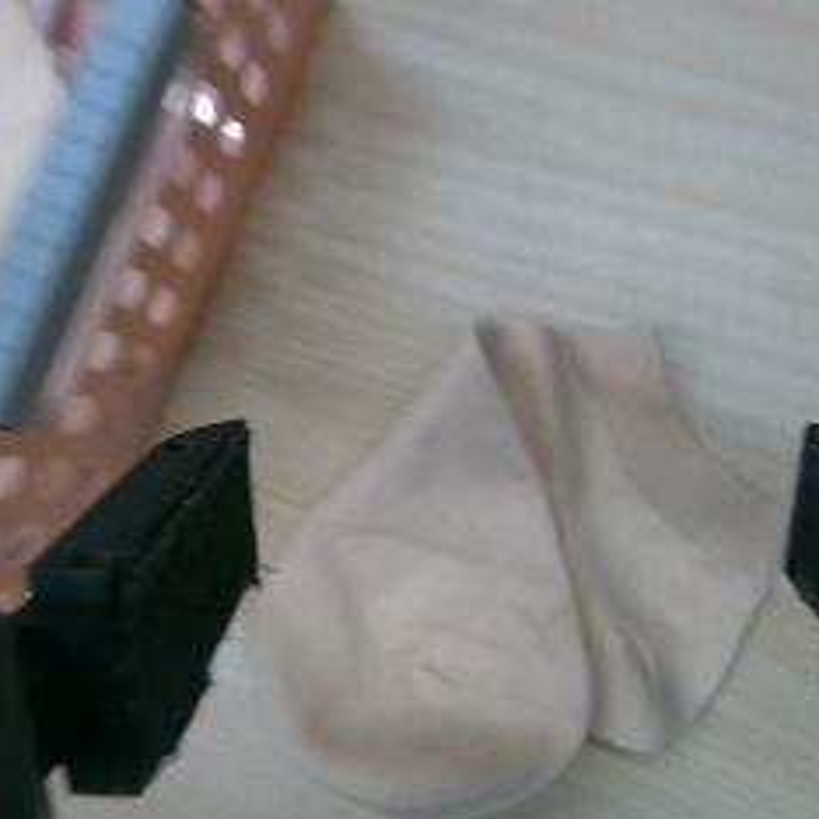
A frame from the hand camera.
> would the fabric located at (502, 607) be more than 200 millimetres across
No
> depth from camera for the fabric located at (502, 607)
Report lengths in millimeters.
Roughly 186 millimetres
